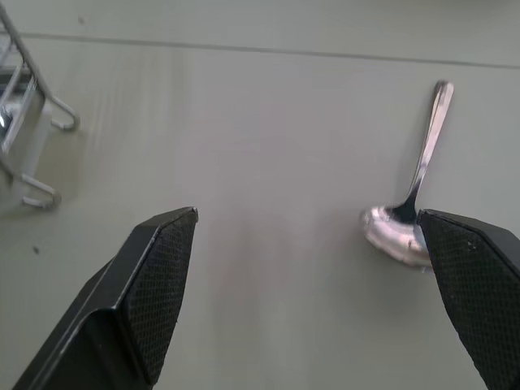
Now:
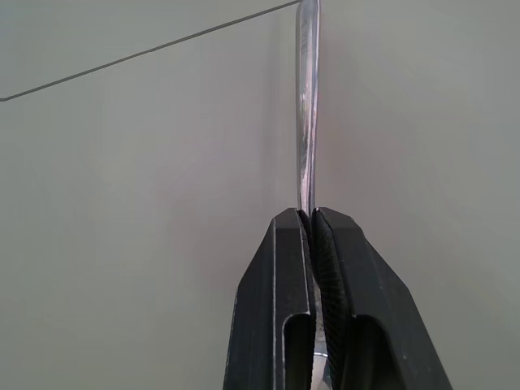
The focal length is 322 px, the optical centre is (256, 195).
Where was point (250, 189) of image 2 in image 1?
[340, 154]
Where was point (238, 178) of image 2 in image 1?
[333, 147]
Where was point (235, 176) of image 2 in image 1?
[331, 146]
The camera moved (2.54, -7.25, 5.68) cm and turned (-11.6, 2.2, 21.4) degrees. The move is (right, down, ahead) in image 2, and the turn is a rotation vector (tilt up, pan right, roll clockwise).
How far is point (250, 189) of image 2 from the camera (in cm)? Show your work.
Same point in image 1: (340, 154)
Lens distortion: small
With the camera's turn undone = (340, 154) rotated by (11.6, -2.2, -21.4) degrees = (297, 60)
Disparity in y = 60 - 189 = -129 px
Pixels from centre = 60 - 195 = -135 px
Depth = (focal length * move down - pixels from centre * move ahead) / disparity = (322 * (-7.25) - (-135) * 5.68) / (-129) = (-2334.5 - (-766.8)) / (-129) = -1567.7 / (-129) = 12.2 cm
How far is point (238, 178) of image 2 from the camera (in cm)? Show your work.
Same point in image 1: (333, 147)
Lens distortion: small
With the camera's turn undone = (333, 147) rotated by (11.6, -2.2, -21.4) degrees = (288, 55)
Disparity in y = 55 - 178 = -123 px
Pixels from centre = 55 - 195 = -140 px
Depth = (focal length * move down - pixels from centre * move ahead) / disparity = (322 * (-7.25) - (-140) * 5.68) / (-123) = (-2334.5 - (-795.2)) / (-123) = -1539.3 / (-123) = 12.5 cm
